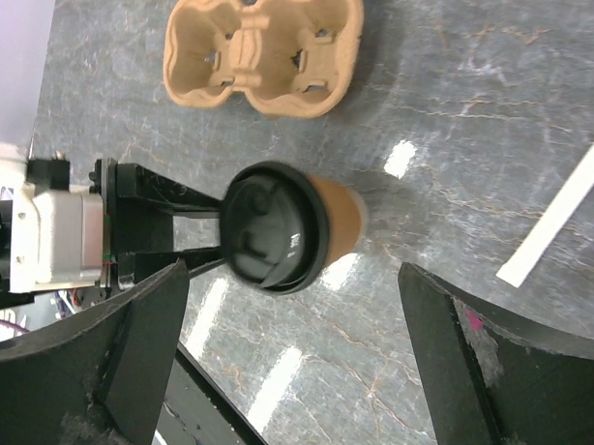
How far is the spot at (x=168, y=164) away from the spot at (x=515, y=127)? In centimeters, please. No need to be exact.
36cm
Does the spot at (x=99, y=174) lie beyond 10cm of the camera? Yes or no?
Yes
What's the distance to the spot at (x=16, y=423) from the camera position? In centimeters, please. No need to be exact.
6cm
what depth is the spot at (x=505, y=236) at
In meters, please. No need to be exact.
0.26m
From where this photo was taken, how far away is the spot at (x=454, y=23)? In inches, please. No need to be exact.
10in
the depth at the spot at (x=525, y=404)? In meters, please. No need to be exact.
0.07m
